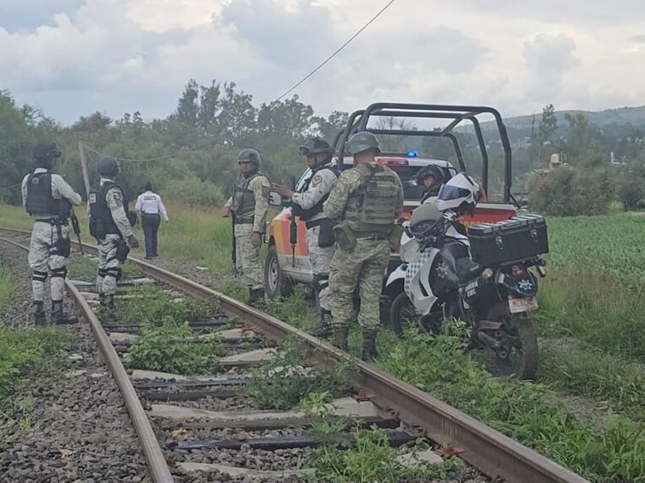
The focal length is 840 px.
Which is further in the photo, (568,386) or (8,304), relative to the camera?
(8,304)

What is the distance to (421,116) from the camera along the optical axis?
9.42 meters

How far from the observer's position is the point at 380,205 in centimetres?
682

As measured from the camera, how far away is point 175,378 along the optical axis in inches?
251

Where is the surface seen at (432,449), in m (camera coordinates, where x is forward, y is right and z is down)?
(4.65, 0.61, 1.15)

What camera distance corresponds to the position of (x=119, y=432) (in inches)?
194

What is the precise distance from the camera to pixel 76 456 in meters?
4.46

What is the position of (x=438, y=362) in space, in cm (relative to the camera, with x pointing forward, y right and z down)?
(620, 85, 89)

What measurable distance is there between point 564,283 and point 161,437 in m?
6.71

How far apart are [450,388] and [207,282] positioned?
27.0ft

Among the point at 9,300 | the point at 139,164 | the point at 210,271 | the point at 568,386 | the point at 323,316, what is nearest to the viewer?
the point at 568,386

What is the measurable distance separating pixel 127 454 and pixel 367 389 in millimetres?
1970

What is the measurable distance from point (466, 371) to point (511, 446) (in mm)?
1805

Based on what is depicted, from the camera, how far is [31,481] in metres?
4.10

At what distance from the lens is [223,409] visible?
5.56m

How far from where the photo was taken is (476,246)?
6.35 m

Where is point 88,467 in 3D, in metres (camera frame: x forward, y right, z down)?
(4.26, -1.19, 1.15)

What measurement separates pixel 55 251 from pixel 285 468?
599cm

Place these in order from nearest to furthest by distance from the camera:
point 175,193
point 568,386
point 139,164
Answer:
point 568,386 < point 175,193 < point 139,164

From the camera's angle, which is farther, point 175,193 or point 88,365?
point 175,193

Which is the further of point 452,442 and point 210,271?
point 210,271

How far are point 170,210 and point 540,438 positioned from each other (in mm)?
25589

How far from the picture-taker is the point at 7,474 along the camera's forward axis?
4.20 m
